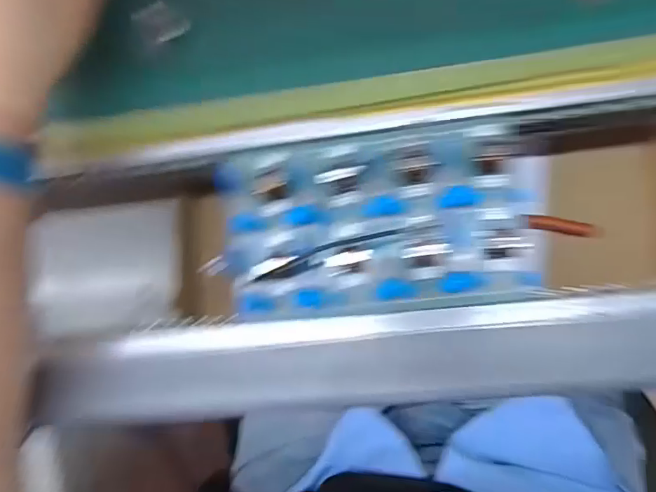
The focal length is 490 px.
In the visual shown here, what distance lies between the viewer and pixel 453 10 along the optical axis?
0.302 m

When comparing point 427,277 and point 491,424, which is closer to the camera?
point 427,277

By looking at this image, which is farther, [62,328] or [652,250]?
[62,328]

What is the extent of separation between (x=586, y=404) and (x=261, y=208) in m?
0.295

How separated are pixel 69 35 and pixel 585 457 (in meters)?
0.434

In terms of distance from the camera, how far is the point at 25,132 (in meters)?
0.252

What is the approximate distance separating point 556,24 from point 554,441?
0.290 m

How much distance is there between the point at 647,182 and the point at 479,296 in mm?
196

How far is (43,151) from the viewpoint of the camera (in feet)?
0.856

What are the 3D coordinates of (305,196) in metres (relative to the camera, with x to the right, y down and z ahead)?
(-0.012, -0.028, 0.274)

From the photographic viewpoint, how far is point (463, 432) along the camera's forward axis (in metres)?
0.376

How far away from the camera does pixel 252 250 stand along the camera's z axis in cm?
27.2

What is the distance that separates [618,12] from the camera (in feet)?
0.875

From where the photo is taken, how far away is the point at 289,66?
12.37 inches

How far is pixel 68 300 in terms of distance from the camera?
51.9cm

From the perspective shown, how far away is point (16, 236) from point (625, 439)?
0.451 metres

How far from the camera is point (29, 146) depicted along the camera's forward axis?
0.836 ft

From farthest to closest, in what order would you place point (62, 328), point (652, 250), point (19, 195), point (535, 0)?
point (62, 328) → point (652, 250) → point (535, 0) → point (19, 195)

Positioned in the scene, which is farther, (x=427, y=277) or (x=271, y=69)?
(x=271, y=69)

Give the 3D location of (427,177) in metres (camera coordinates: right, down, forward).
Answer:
(0.055, -0.037, 0.266)

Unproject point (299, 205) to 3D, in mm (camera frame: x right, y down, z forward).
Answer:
(-16, -23, 275)

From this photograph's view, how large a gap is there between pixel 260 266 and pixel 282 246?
17mm

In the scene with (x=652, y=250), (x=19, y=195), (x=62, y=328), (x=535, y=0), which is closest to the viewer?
(x=19, y=195)
